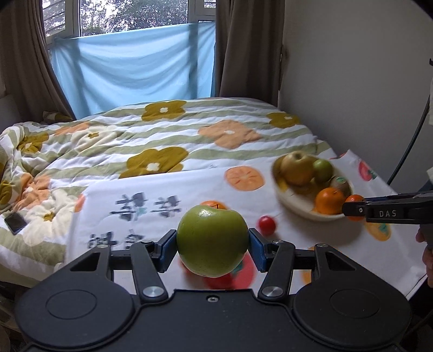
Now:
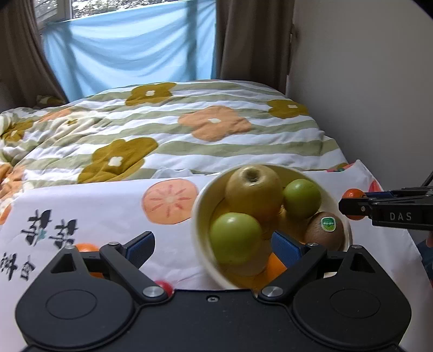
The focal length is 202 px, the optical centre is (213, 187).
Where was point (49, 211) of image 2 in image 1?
[141, 193]
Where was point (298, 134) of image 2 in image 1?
[297, 139]
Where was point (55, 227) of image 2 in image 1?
[155, 204]
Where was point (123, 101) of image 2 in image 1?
[139, 116]
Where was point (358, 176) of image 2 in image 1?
[350, 160]
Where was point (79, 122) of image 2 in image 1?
[102, 135]
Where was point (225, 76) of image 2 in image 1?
[225, 94]
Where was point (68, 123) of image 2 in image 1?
[89, 136]
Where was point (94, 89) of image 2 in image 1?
[101, 107]
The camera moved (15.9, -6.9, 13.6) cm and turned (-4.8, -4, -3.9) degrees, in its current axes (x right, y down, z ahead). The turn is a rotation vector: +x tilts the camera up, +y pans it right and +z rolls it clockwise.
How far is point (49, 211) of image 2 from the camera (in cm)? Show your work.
Match in image 1: (141, 193)
Lens distortion: too large to triangulate
Depth by eye ≈ 25.4 cm
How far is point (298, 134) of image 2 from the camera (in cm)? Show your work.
Match in image 1: (297, 139)
Lens distortion: too large to triangulate
Depth by eye ≈ 72.4 cm
